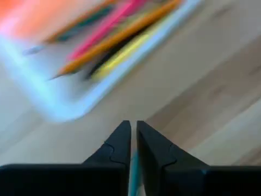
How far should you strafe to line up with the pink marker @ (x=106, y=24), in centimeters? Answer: Left 2.4 cm.
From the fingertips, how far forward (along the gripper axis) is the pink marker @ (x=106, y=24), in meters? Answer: Approx. 0.110 m.
